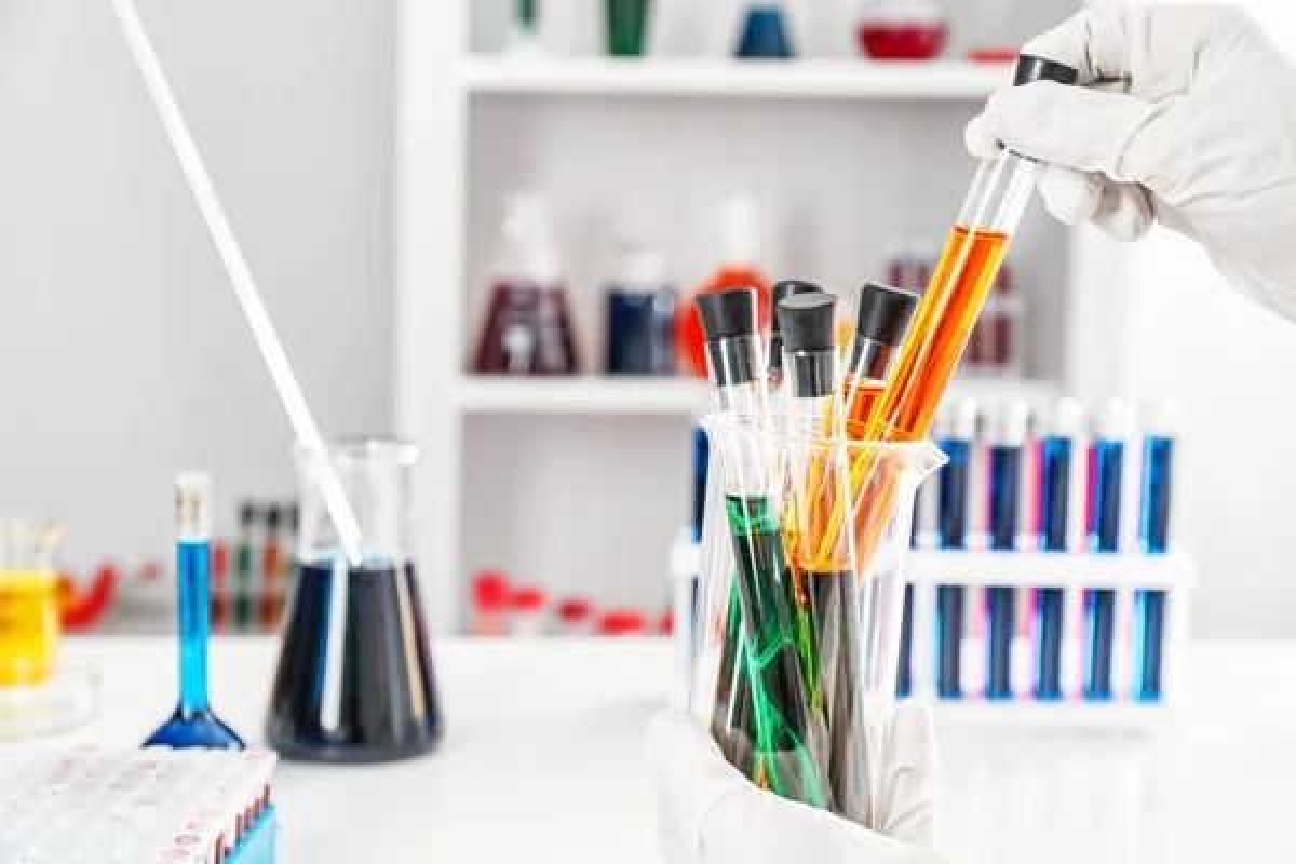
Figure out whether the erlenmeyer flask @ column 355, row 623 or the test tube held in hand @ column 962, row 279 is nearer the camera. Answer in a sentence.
The test tube held in hand sits closer.
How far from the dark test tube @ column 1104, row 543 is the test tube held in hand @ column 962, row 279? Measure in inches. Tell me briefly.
Approximately 13.2 inches.
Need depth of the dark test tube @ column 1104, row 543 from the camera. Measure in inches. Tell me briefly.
44.8 inches.
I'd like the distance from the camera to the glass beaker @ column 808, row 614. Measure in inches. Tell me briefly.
Depth: 31.8 inches.
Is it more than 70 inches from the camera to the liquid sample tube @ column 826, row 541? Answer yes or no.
No.
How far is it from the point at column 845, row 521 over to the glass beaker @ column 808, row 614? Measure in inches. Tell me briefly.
Straight line: 1.3 inches.
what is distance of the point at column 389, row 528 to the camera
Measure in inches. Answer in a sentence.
The camera is 42.5 inches from the point at column 389, row 528.
